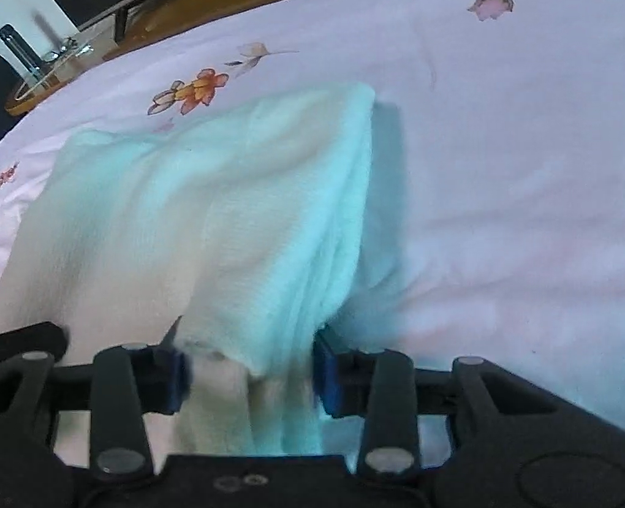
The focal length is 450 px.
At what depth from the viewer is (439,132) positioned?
0.606ft

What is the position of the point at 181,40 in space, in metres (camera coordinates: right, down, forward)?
(-0.122, -0.203, 0.392)

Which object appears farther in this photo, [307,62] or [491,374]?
[307,62]

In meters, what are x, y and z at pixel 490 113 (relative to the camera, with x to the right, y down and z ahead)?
(0.077, -0.058, 0.179)

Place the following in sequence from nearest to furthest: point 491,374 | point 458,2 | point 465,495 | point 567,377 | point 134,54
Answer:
point 465,495
point 491,374
point 567,377
point 458,2
point 134,54

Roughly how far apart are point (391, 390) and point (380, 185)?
0.111 metres

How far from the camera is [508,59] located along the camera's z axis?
7.64 inches

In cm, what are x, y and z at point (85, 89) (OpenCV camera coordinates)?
(-24.5, -17.9, 43.4)

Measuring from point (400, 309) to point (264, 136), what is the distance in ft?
0.279

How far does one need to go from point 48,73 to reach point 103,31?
0.244 m

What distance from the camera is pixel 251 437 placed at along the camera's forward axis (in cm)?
10.9

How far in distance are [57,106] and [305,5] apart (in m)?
0.306

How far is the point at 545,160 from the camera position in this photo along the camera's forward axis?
154 mm

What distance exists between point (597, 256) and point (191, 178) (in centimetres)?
15.0

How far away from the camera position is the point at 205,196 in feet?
0.528

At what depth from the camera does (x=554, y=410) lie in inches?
2.84

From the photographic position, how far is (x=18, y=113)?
43.95 inches

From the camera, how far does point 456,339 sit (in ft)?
0.432

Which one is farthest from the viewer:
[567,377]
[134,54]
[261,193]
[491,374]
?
[134,54]

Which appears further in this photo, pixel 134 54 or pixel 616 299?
pixel 134 54

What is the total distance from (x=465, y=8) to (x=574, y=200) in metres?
0.159

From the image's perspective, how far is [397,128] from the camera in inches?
7.70

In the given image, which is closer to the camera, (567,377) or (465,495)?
(465,495)
